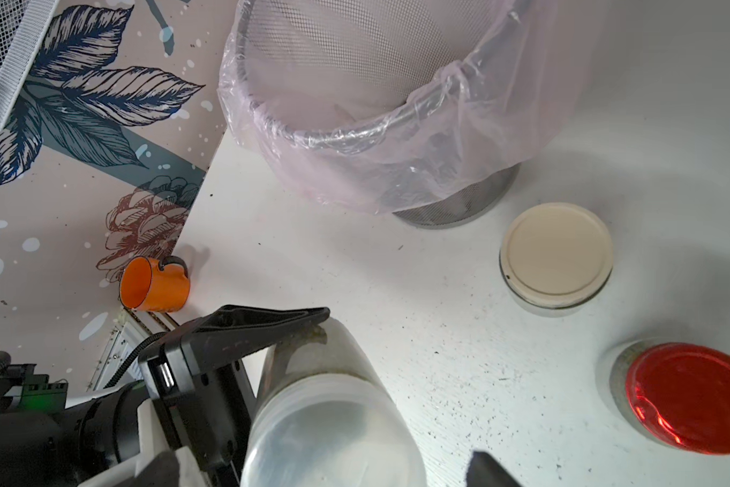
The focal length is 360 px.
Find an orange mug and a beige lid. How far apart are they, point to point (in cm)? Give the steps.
Orange mug: at (155, 282), depth ≈ 60.1 cm
Beige lid: at (558, 249), depth ≈ 29.7 cm
Difference across the image ≈ 47.3 cm
Depth difference = 60.1 - 29.7 = 30.4 cm
Distance = sqrt(difference across the image^2 + depth difference^2) = sqrt(47.3^2 + 30.4^2) = 56.2 cm
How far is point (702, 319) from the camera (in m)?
0.33
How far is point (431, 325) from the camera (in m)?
0.45
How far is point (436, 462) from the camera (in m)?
0.41
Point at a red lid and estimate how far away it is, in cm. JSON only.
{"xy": [698, 398], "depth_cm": 22.5}
